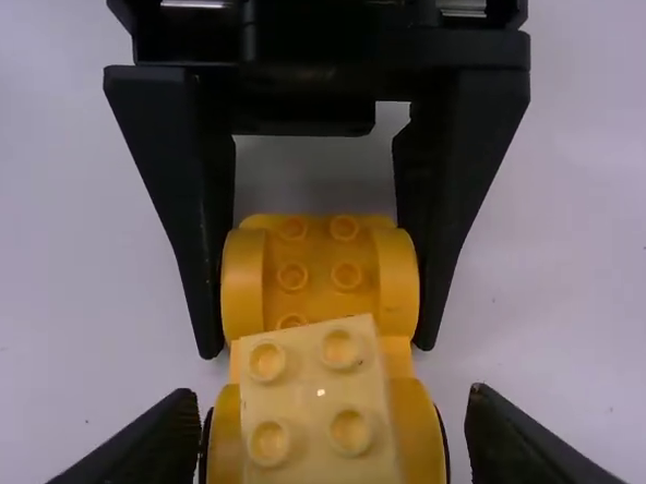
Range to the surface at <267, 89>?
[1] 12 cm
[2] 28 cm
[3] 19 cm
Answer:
1
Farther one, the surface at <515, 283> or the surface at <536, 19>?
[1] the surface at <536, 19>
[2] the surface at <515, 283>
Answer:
1
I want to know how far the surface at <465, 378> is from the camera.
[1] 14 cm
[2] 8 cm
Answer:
1
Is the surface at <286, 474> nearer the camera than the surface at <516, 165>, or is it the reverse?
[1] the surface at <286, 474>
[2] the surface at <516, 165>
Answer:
1
